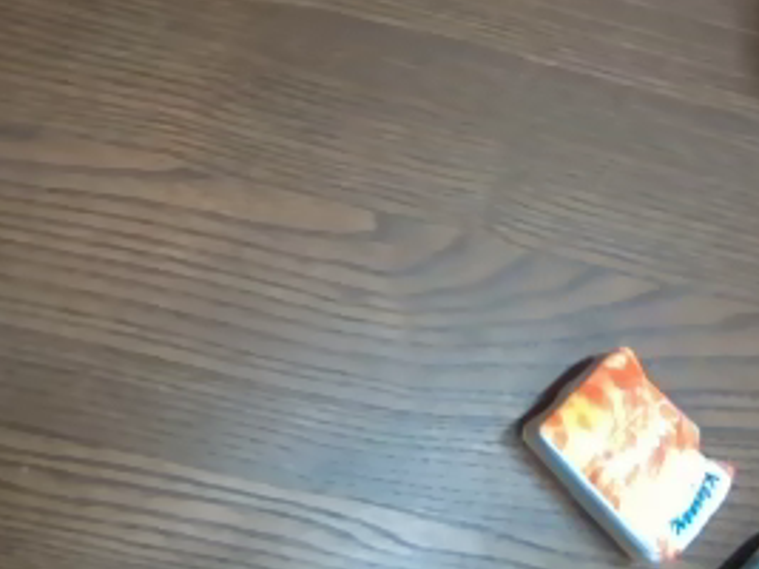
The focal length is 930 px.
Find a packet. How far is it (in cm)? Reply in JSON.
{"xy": [615, 442], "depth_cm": 36.5}
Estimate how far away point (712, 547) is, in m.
0.396
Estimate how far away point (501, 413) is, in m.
0.391
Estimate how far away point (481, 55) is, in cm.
41.5
